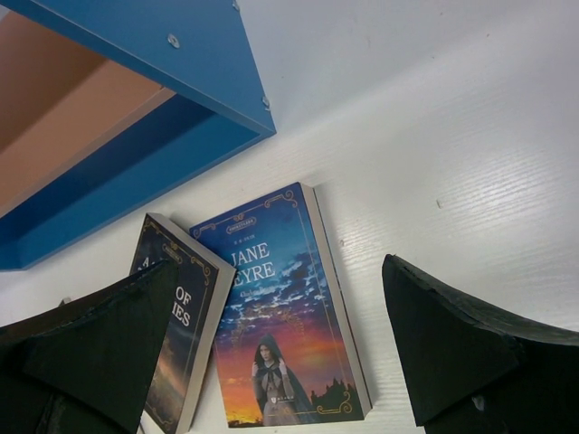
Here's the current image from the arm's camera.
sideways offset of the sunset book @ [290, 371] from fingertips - right by 5 millimeters
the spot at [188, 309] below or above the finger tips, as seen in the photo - below
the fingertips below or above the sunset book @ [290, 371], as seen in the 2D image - above
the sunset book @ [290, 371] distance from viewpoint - 309 millimeters
